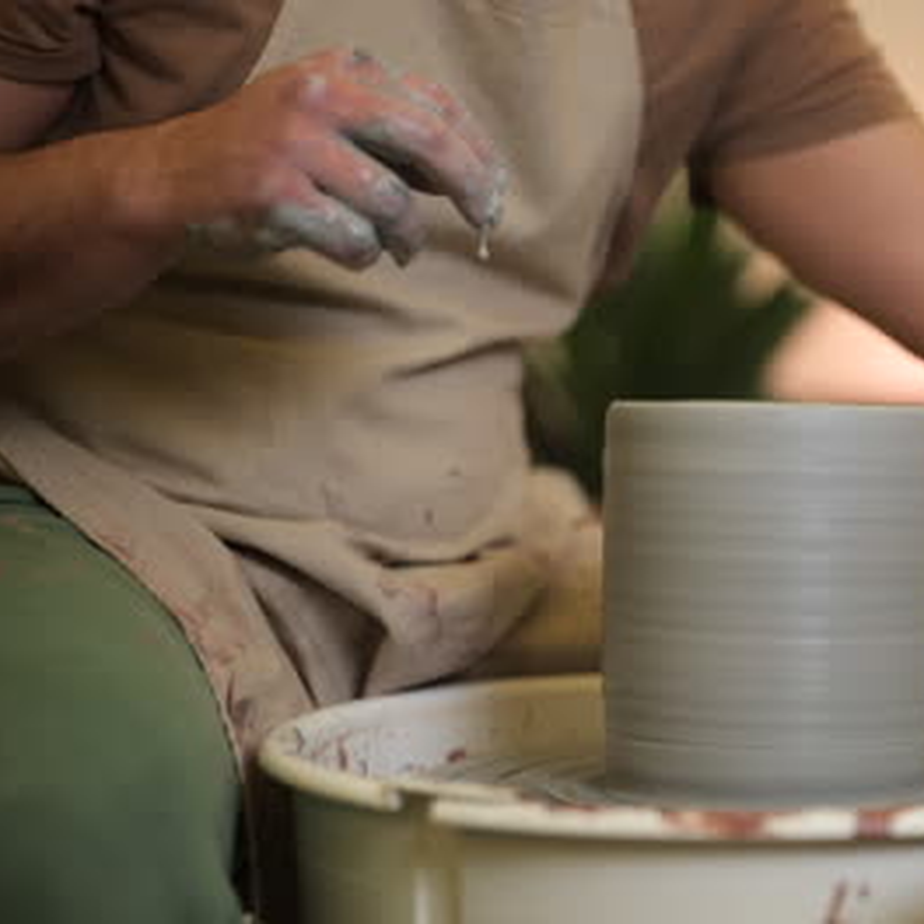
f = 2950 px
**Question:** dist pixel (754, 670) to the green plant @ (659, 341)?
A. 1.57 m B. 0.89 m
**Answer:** A.

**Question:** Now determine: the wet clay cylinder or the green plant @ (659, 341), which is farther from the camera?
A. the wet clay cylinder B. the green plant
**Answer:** B.

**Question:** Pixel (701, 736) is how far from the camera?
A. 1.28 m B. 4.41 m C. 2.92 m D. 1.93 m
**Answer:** A.

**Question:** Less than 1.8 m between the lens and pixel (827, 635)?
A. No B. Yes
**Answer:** B.

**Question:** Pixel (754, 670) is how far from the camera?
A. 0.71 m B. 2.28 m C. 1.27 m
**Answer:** C.

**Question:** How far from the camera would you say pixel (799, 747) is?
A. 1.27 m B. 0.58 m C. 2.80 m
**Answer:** A.

